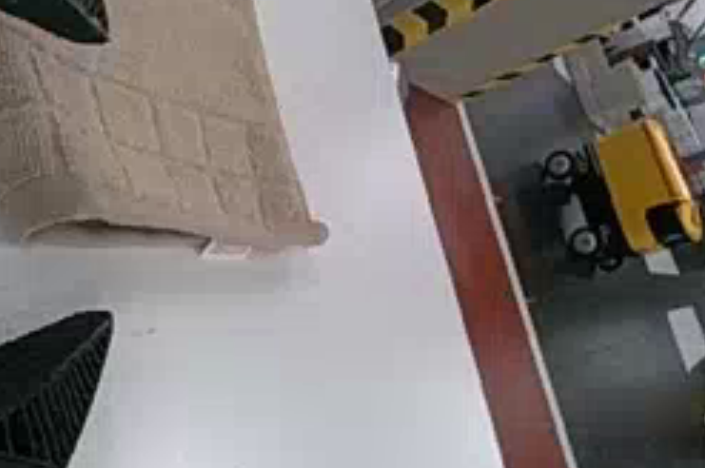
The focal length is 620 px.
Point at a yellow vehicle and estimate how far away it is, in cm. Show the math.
Location: (657, 212)
Endpoints: (625, 130), (670, 244)
Size in the image = √((670 - 625)² + (244 - 130)²) = 123 px
Physical size ≈ 72.9 cm
Distance = focal length · physical size / size in the image = 620 · 72.9 / 123 = 367.5 cm
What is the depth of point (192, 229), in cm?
24.5
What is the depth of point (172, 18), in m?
0.295
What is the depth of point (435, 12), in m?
2.298
